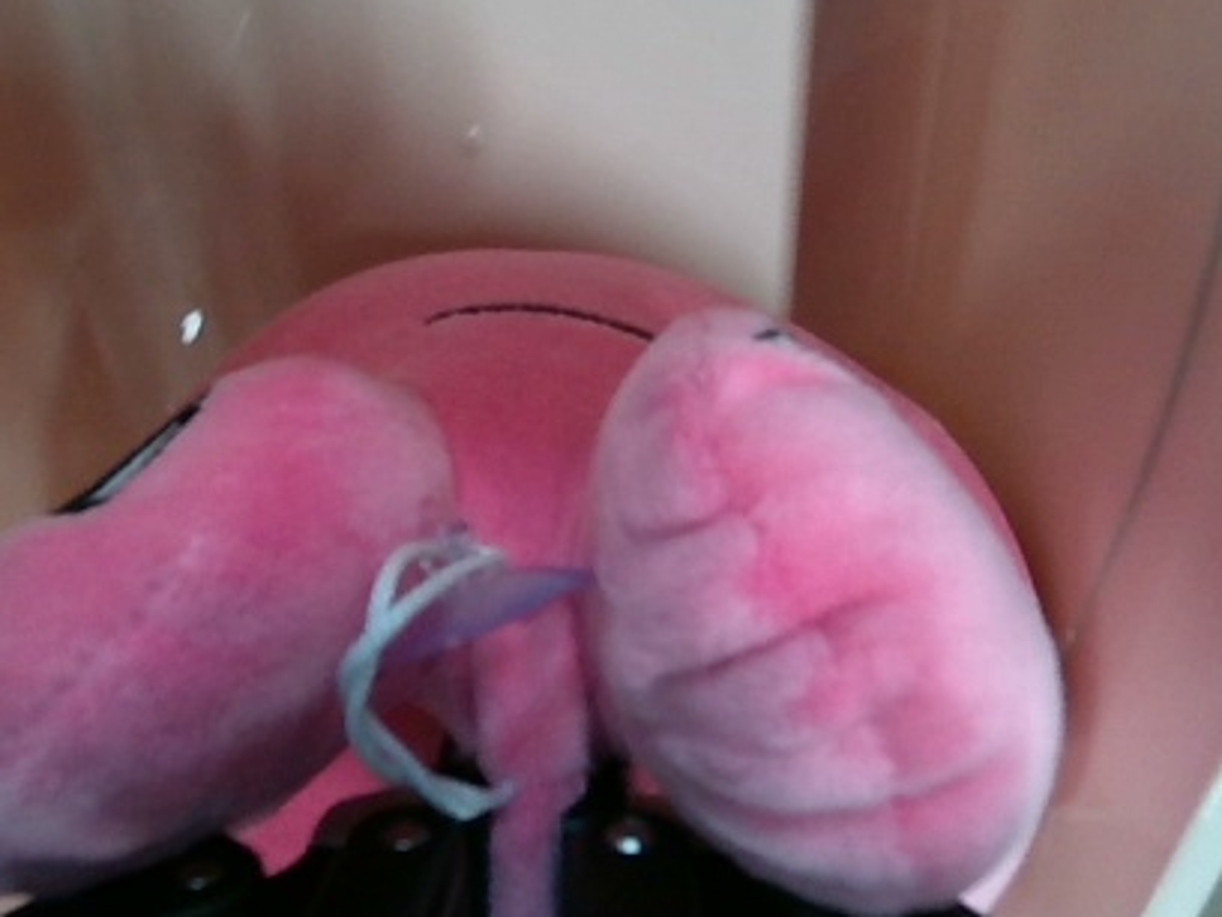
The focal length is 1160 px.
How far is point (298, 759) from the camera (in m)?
0.104
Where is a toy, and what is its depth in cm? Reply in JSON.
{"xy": [804, 597], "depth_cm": 9.5}
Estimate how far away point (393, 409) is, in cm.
11.9
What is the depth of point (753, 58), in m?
0.252
